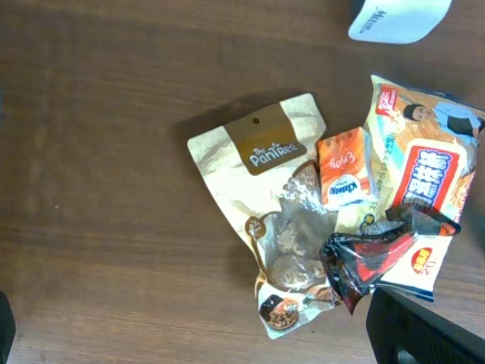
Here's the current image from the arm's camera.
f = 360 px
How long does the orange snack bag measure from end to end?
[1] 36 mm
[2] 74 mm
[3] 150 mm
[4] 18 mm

2

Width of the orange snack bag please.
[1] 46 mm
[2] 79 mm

1

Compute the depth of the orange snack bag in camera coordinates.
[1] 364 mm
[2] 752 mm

1

